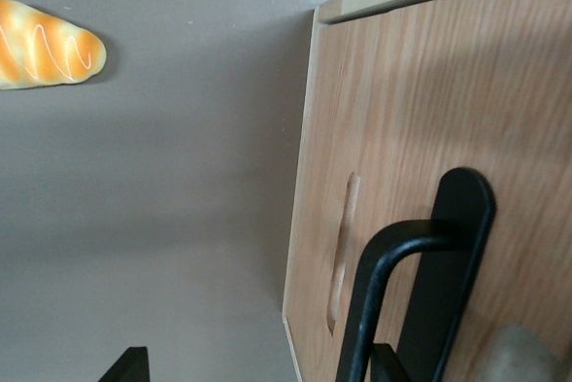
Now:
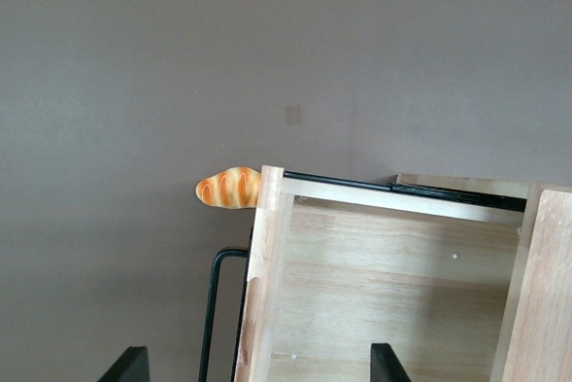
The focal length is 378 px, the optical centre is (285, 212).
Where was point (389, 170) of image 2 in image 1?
[299, 1]
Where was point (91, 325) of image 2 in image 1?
out of view
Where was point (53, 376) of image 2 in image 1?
out of view
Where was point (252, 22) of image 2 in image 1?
out of view
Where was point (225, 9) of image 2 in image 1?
out of view
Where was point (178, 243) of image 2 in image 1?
out of view
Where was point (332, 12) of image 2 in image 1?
out of view
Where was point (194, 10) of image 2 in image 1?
out of view
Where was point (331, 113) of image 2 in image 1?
out of view
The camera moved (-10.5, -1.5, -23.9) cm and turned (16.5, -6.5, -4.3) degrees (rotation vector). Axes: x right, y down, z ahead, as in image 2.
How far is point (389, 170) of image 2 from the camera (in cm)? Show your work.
In image 1: (299, 1)
Lens distortion: small
Corrected for the turn = (299, 1) rotated by (-16.5, 6.5, 4.3) degrees = (349, 128)
Parallax in y = 128 − 170 = -42 px
Pixels from centre = 128 − 212 = -84 px
Depth = (focal length × move down − pixels from centre × move ahead) ÷ parallax = (378 × (-1.5) − (-84) × (-23.9)) ÷ (-42) = (-567 − 2007.6) ÷ (-42) = -2574.6 ÷ (-42) = 61.3 cm
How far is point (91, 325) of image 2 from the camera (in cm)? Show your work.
In image 1: out of view, so can't triangulate
Estimated depth ≈ 61.2 cm
